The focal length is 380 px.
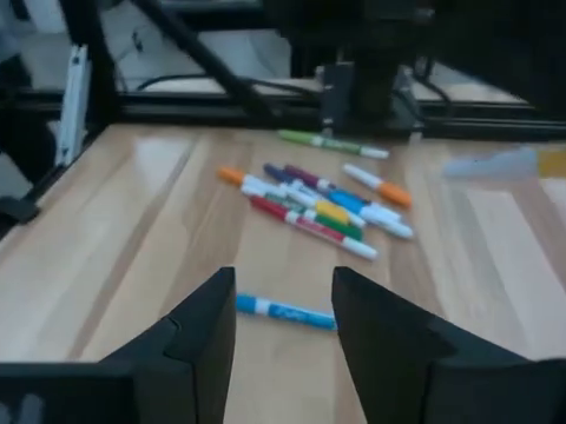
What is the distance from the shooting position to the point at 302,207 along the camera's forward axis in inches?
14.98

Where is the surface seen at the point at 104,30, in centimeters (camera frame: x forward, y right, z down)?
(46.3, -22.6, -23.1)

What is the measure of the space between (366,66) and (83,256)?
14.62 inches

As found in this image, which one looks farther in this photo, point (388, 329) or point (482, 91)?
point (482, 91)

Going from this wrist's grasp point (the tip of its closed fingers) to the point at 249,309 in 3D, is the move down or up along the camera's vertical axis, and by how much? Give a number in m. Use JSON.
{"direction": "down", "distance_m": 0.054}

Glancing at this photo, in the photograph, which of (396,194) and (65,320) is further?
(396,194)

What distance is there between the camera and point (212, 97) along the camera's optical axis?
21.21 inches

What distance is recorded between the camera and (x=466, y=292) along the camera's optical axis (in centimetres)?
31.4

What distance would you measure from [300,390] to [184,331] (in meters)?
0.207

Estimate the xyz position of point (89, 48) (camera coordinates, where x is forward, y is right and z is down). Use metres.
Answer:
(0.463, -0.246, -0.207)

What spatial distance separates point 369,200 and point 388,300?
0.311 meters

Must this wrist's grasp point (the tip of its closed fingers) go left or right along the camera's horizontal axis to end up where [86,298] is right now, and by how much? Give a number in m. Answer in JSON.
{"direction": "left", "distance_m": 0.160}

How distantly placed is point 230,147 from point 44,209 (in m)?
0.223

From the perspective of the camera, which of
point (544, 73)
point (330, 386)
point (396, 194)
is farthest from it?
point (396, 194)

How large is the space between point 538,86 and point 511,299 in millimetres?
233

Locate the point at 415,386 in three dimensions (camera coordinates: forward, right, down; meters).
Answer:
(0.065, 0.022, 0.029)

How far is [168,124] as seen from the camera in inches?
20.60

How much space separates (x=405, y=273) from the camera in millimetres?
327

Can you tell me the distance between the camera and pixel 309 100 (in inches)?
21.32

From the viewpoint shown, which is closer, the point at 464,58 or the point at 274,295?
the point at 464,58

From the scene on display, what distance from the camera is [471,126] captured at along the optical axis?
1.597ft

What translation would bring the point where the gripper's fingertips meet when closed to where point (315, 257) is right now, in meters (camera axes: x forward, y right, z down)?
(0.228, 0.027, 0.021)

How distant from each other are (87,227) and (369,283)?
1.118 ft

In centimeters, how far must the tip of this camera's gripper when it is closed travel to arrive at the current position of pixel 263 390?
16.9

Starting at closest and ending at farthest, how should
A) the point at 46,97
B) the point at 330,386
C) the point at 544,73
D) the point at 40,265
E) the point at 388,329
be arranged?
the point at 388,329 < the point at 544,73 < the point at 330,386 < the point at 40,265 < the point at 46,97

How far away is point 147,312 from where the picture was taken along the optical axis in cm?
28.9

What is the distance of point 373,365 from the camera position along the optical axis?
0.081 meters
